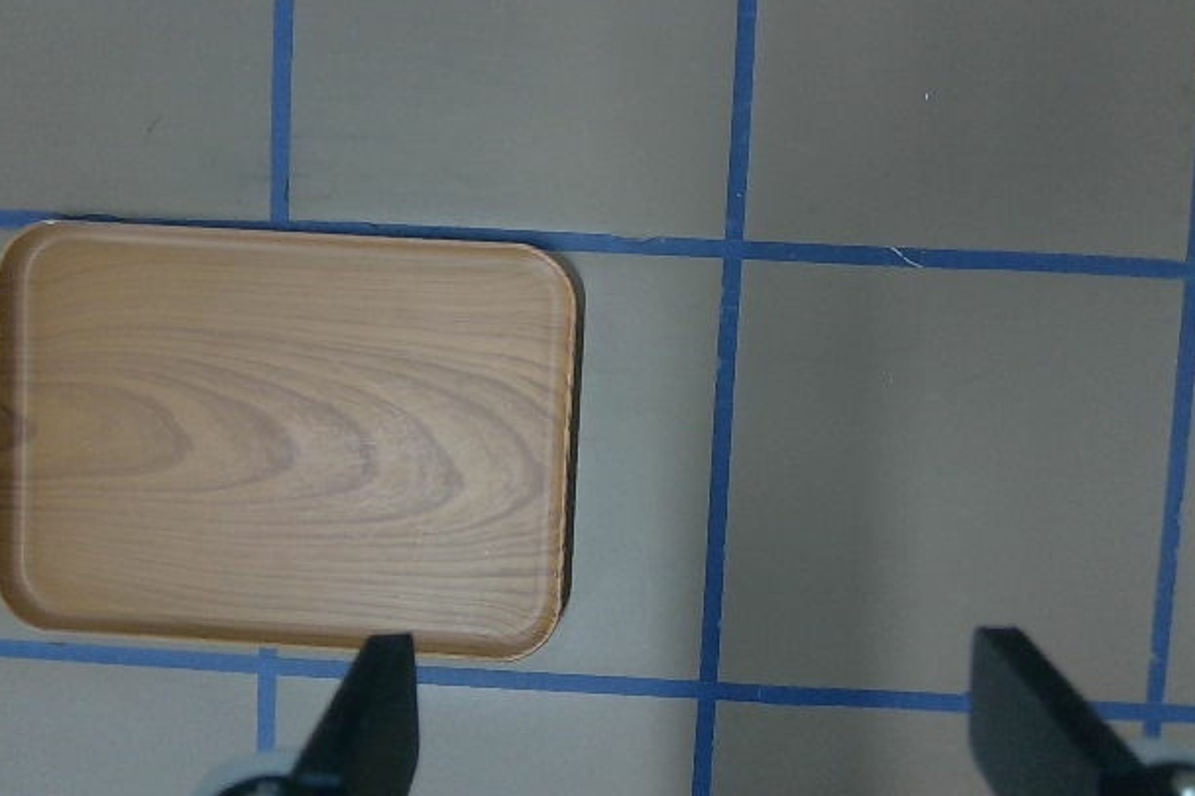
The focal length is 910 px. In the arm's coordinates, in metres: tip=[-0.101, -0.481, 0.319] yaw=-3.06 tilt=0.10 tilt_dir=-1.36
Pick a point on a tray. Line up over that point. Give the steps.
Tray: pixel (280, 435)
Spot straight below the gripper: (654, 426)
Offset right in the image ≈ -0.205 m
Offset up in the image ≈ 0.000 m
Image right, in the arm's axes = (cos(yaw), sin(yaw)) = (cos(-3.06), sin(-3.06)) = (-0.997, -0.082)
Image up, in the arm's axes = (-sin(yaw), cos(yaw)) = (0.082, -0.997)
Move = offset right * image right + offset up * image up = -0.205 * (-0.997, -0.082) + 0.000 * (0.082, -0.997) = (0.204, 0.017) m
Target = tip + move = (-0.101, -0.481) + (0.204, 0.017) = (0.103, -0.464) m
Length of the move = sqrt(0.204^2 + 0.017^2) = 0.205 m
Lined up to begin with (within 0.02 m)? 0.205 >= 0.02, so no
